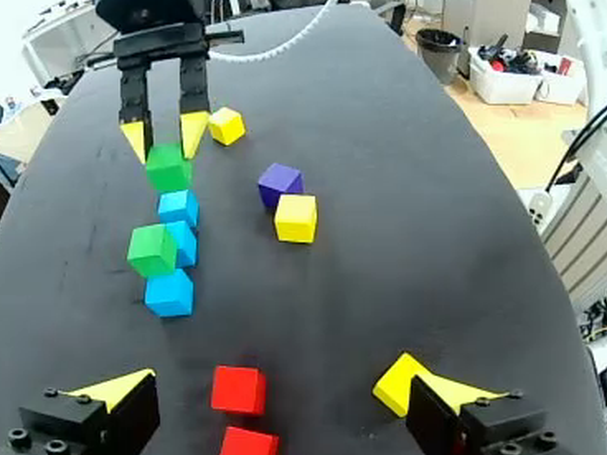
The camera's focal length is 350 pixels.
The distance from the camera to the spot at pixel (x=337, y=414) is 22.0 cm.
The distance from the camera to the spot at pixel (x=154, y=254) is 24.3 cm.
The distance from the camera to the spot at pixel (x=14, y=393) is 23.0 cm.
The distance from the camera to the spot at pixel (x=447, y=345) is 24.2 cm.
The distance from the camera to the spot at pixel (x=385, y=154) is 37.0 cm.
